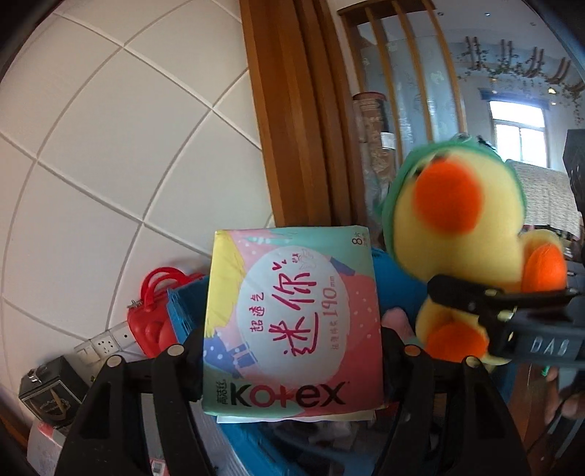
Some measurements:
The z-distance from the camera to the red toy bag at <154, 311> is nineteen inches.
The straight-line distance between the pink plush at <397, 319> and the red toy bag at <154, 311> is twenty-two inches.
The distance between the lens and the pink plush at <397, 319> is sixteen inches.
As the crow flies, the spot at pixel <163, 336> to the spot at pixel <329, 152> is thirty-three inches.
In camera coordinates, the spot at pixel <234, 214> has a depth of twenty-nine inches.
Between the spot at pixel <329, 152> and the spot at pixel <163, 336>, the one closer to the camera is the spot at pixel <163, 336>.
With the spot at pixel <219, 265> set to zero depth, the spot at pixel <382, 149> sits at thirty-seven inches.
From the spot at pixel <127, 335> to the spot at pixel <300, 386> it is twenty-nine inches.
